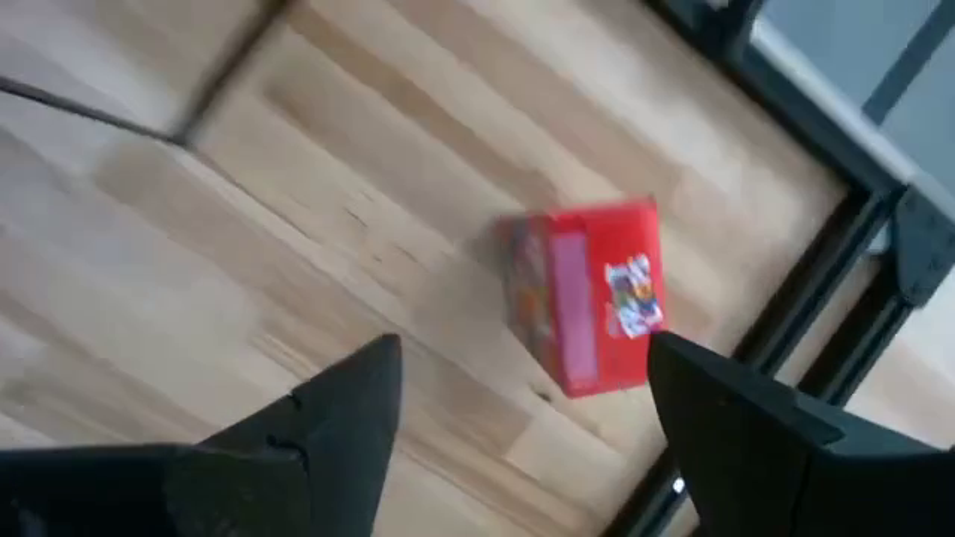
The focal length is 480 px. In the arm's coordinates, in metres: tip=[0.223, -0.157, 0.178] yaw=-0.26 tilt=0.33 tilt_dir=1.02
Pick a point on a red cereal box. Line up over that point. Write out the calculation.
Red cereal box: at (582, 267)
Spot straight below the gripper: (475, 285)
Offset right in the picture ≈ 0.030 m
Offset up in the picture ≈ 0.015 m
Picture right, in the arm's axes = (cos(yaw), sin(yaw)) = (cos(-0.26), sin(-0.26)) = (0.966, -0.257)
Picture up, in the arm's axes = (-sin(yaw), cos(yaw)) = (0.257, 0.966)
Move = offset right * picture right + offset up * picture up = 0.030 * (0.966, -0.257) + 0.015 * (0.257, 0.966) = (0.033, 0.007) m
New position = tip + move = (0.223, -0.157) + (0.033, 0.007) = (0.256, -0.150) m
Length of the move = sqrt(0.033^2 + 0.007^2) = 0.034 m
Already lined up (within 0.02 m)? 0.034 >= 0.02, so no
